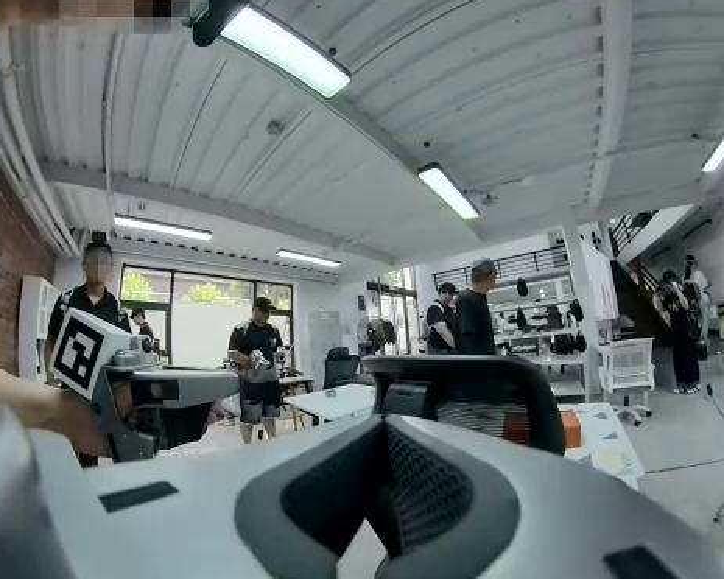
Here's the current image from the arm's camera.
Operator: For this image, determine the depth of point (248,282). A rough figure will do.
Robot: The estimated depth of point (248,282) from the camera is 5.0 metres.
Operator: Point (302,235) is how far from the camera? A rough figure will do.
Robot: Point (302,235) has a depth from the camera of 3.6 metres.
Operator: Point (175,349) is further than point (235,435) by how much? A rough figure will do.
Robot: Compared with point (235,435), point (175,349) is farther from the lens by 1.1 metres.
